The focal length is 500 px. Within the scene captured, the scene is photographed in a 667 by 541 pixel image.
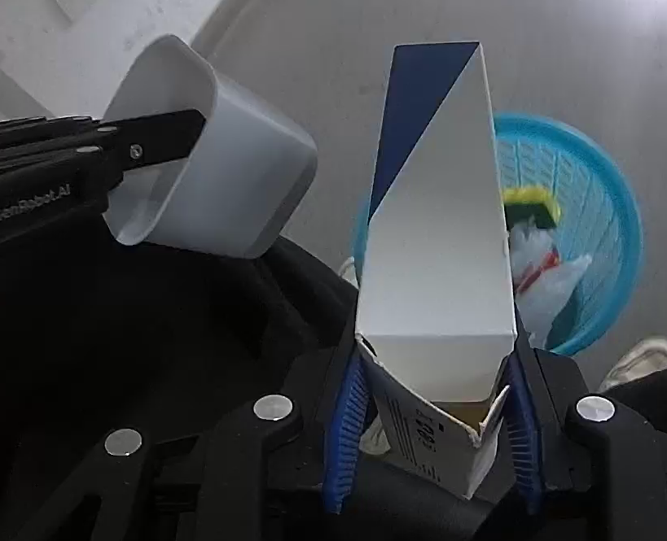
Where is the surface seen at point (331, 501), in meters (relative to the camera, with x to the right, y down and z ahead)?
(-0.002, 0.039, 0.079)

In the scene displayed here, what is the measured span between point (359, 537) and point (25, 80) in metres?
0.862

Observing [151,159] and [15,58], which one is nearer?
[151,159]

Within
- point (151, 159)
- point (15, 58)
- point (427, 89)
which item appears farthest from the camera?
point (15, 58)

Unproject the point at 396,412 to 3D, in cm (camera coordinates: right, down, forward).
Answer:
(1.3, 3.2, 11.1)

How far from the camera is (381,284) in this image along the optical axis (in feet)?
0.384

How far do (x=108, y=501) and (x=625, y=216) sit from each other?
16.89 inches

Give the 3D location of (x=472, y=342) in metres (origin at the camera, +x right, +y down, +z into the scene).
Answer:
(0.029, 0.016, 0.104)

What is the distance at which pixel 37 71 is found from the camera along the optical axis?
0.727m

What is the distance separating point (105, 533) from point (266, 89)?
94.8 cm

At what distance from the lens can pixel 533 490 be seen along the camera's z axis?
7.6cm

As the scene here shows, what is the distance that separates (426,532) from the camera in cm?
22.1

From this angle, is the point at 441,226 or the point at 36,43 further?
the point at 36,43

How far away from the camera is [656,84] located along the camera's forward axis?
62.7 cm

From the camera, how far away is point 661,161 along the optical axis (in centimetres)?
58.9

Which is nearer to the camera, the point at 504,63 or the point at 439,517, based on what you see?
the point at 439,517

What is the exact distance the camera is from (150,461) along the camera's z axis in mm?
80

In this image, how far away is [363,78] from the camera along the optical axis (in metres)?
0.846

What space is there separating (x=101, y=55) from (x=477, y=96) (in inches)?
35.79

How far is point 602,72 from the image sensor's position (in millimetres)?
671

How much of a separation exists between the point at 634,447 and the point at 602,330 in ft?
1.109

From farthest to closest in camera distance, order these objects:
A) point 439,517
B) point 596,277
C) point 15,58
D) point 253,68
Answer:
point 253,68 → point 15,58 → point 596,277 → point 439,517

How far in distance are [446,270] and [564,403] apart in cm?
4.1
